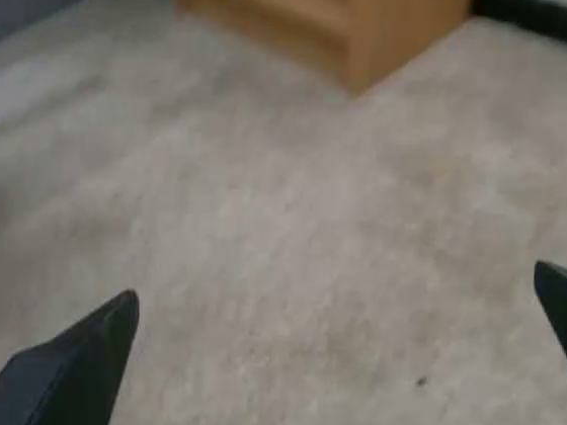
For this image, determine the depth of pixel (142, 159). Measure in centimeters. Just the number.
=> 57.8
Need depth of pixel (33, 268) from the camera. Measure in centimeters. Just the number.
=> 46.3
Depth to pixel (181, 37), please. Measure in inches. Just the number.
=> 31.7
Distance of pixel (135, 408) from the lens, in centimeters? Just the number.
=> 36.0
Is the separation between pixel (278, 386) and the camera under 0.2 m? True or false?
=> False
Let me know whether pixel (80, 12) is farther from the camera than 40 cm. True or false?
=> True
